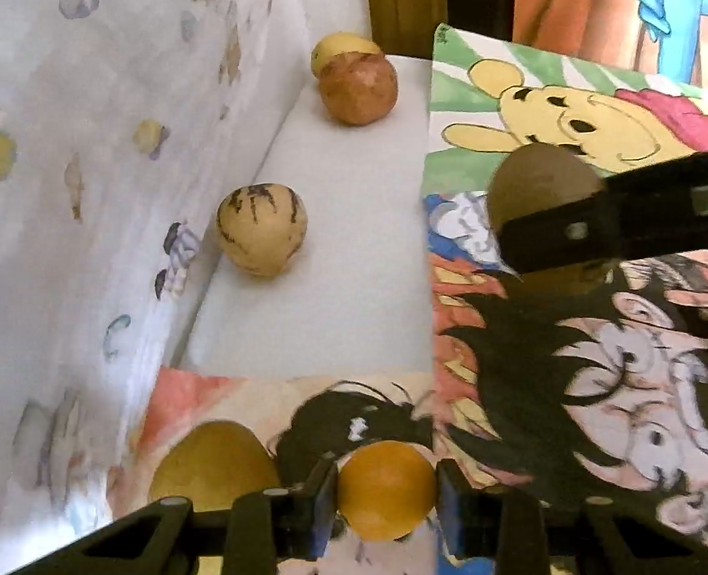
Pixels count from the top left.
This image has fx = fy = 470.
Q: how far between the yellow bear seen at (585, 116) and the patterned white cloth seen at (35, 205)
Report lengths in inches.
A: 16.0
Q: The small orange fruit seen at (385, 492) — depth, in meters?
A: 0.124
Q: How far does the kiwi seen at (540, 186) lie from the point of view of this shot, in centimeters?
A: 15.5
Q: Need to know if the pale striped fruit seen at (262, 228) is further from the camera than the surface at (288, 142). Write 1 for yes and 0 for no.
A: 0
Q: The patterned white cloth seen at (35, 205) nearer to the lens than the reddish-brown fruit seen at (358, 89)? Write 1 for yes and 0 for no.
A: 1
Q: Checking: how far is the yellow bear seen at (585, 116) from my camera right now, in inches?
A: 14.2
